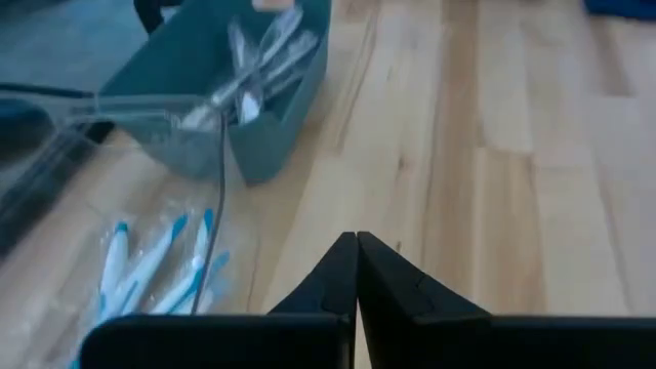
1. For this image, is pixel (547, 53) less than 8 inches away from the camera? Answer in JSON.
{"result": false}
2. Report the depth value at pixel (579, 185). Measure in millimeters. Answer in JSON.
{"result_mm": 248}
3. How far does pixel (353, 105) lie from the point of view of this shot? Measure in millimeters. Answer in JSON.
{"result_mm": 328}
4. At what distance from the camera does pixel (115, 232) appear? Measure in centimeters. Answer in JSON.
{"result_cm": 26.0}
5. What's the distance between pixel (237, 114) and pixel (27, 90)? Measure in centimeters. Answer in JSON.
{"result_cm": 254.2}
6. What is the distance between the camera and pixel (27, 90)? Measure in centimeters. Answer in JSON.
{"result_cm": 202.0}
